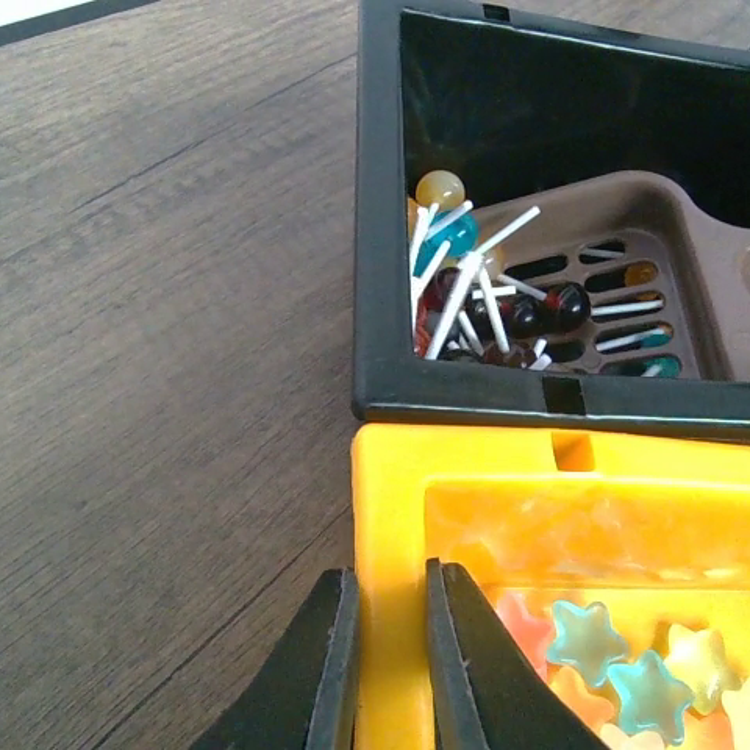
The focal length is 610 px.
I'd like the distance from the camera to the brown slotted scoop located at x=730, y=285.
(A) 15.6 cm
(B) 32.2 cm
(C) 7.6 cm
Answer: (A) 15.6 cm
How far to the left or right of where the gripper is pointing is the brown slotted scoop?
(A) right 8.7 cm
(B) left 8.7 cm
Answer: (A) right 8.7 cm
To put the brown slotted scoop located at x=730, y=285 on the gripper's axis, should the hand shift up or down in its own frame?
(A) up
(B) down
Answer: (A) up
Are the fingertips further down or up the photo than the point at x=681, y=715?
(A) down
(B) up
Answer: (B) up
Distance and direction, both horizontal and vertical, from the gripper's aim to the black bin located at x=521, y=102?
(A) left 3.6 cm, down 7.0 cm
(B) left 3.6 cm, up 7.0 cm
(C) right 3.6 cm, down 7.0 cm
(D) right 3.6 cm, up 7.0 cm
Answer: (D) right 3.6 cm, up 7.0 cm
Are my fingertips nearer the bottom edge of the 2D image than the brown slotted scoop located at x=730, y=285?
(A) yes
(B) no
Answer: (A) yes
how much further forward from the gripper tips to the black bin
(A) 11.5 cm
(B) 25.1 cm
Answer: (A) 11.5 cm
